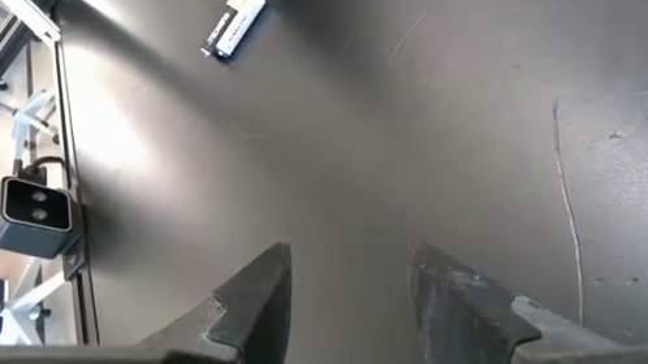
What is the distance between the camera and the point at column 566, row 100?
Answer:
14.7 cm
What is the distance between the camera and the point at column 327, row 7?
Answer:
23.6 cm
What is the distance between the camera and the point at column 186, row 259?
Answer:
22.4 cm
